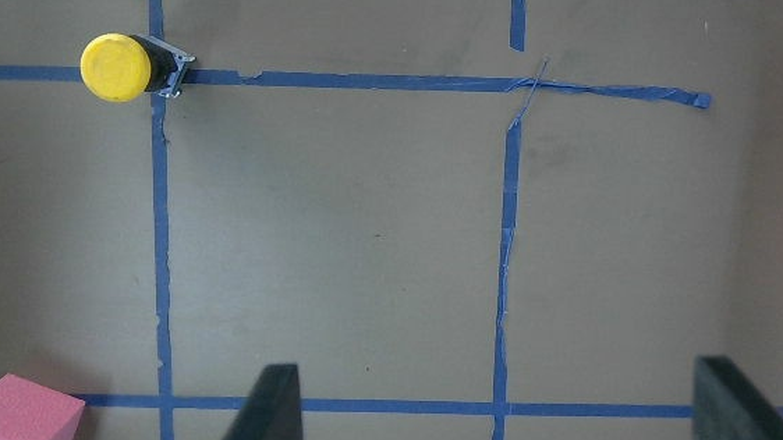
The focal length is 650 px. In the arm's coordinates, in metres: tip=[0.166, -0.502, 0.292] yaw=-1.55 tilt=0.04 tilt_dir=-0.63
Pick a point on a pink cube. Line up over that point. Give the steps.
Pink cube: pixel (38, 418)
Spot straight below the gripper: (455, 195)
Offset right in the picture ≈ -0.286 m
Offset up in the picture ≈ -0.143 m
Picture right, in the arm's axes = (cos(yaw), sin(yaw)) = (cos(-1.55), sin(-1.55)) = (0.021, -1.000)
Picture up, in the arm's axes = (-sin(yaw), cos(yaw)) = (1.000, 0.021)
Move = offset right × picture right + offset up × picture up = -0.286 × (0.021, -1.000) + (-0.143) × (1.000, 0.021) = (-0.149, 0.283) m
Target = tip + move = (0.166, -0.502) + (-0.149, 0.283) = (0.017, -0.219) m
Distance to move = √((-0.149)² + 0.283²) = 0.320 m
Already lined up (within 0.02 m)? 0.320 ≥ 0.02, so no
